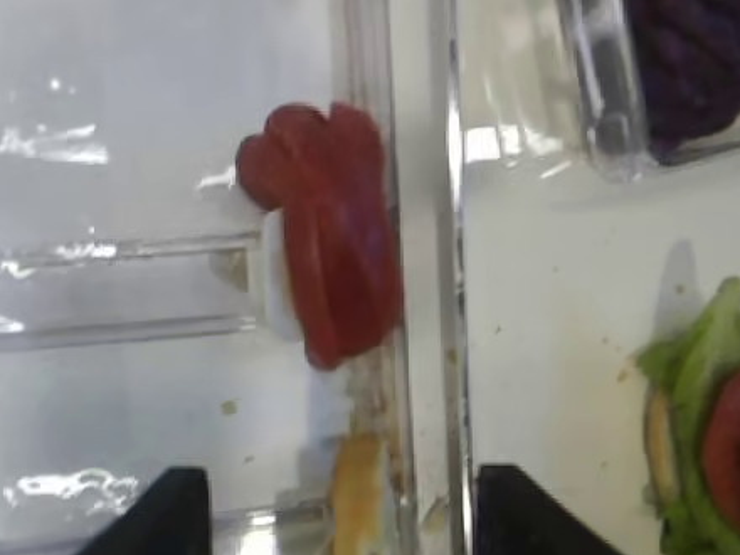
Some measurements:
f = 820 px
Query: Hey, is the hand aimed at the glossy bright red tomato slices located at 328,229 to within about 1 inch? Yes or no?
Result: yes
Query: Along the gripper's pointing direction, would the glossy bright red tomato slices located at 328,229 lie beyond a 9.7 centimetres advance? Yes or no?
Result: yes
